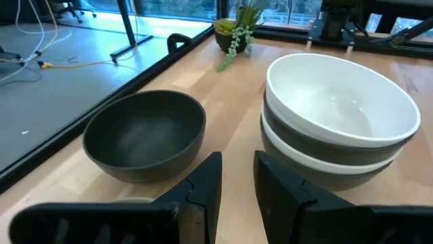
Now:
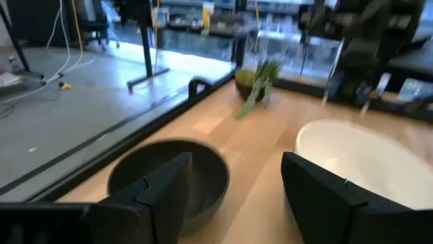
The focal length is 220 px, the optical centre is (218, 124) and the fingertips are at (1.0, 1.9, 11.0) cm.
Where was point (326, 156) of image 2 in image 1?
[300, 91]
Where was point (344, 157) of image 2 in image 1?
[319, 90]
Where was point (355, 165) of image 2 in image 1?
[330, 96]
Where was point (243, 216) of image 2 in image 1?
[225, 157]
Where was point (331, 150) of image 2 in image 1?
[307, 84]
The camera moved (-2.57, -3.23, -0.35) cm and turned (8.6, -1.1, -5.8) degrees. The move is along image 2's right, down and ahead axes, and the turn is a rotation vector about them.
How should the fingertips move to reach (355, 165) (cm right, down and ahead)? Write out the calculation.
Same point in image 1: (330, 96)
Lens distortion: small
Corrected for the turn = (330, 96) rotated by (-8.6, 1.1, 5.8) degrees = (336, 141)
Shift in y = 141 − 165 = -24 px
Pixels from centre = 141 − 124 = 17 px
Depth = (focal length × move down − pixels from centre × move ahead) / shift = (220 × (-3.23) − 17 × (-0.35)) / (-24) = (-710.6 − (-5.95)) / (-24) = -704.65 / (-24) = 29.4 cm
Right of the camera ≈ 18.5 cm
Down from the camera ≈ 5.5 cm
Offset = (right, down, depth) − fingertips = (18.5, 5.5, 29.4) − (1.0, 1.9, 11.0) = (17.5, 3.6, 18.4) cm
Between the fingers? no
